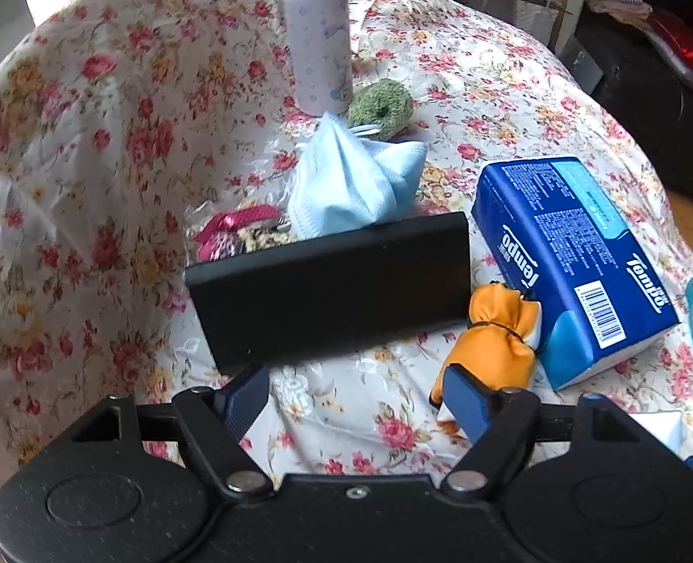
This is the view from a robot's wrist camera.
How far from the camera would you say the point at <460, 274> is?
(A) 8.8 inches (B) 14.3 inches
(A)
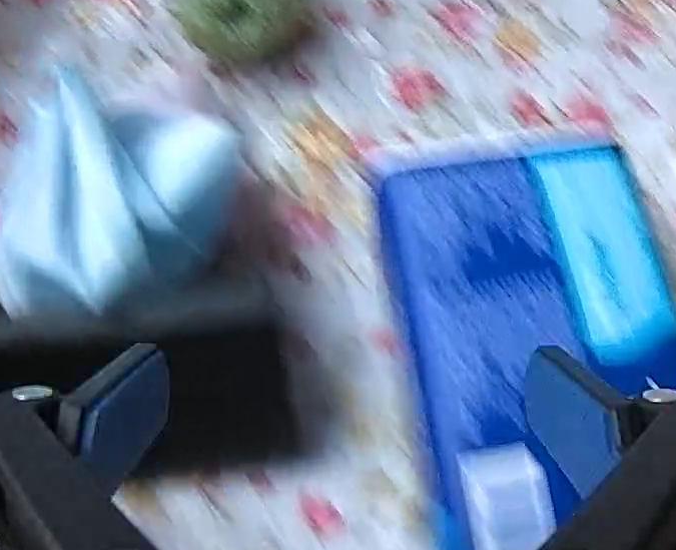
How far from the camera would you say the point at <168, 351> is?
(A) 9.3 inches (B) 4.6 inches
(A)
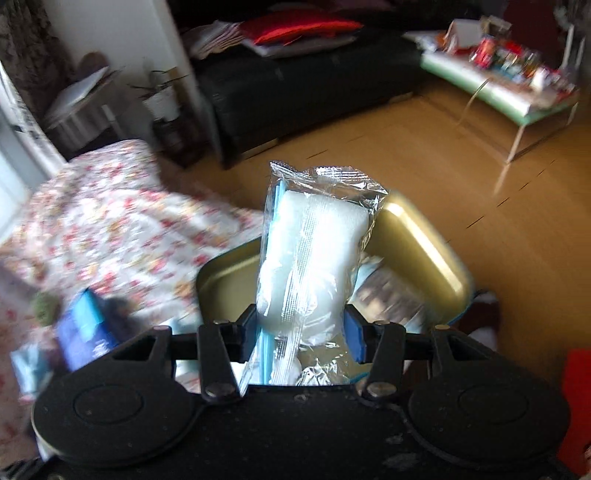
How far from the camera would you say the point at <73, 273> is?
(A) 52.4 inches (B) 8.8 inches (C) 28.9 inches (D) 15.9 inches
(D)
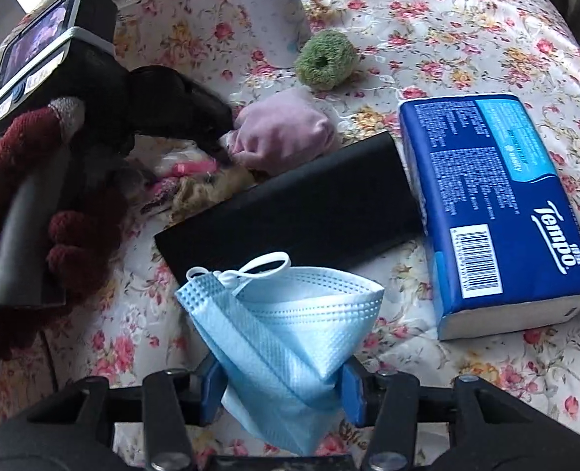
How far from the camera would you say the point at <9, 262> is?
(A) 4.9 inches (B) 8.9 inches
(A)
